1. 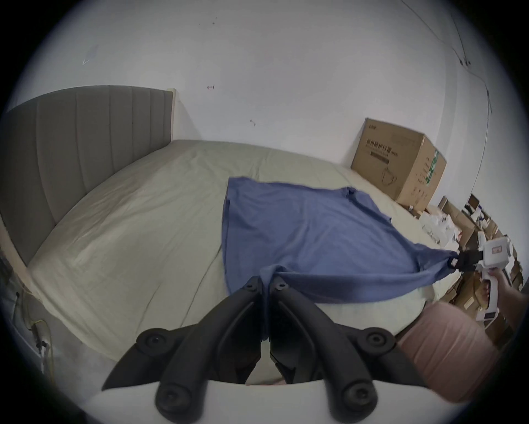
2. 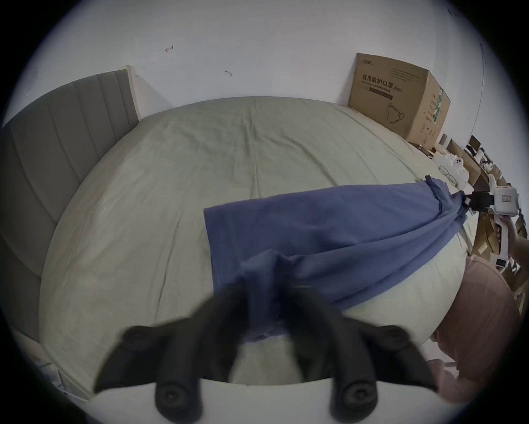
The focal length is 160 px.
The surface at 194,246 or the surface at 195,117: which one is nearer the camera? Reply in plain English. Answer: Going with the surface at 194,246.
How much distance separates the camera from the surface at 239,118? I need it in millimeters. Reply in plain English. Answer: 445 millimetres.
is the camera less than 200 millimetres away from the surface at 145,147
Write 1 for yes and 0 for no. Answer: 0
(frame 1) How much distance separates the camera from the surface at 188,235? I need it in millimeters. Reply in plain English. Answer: Roughly 270 millimetres.
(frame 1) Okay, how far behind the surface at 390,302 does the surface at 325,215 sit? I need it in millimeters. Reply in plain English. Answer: About 203 millimetres.
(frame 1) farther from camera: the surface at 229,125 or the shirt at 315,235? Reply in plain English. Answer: The surface at 229,125 lies farther out.
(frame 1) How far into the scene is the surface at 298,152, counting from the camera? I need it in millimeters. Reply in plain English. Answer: That's 1152 millimetres.
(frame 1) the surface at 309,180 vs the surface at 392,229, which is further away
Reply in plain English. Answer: The surface at 309,180 sits farther back.
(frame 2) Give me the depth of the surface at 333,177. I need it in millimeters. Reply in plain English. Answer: I'd estimate 251 millimetres.
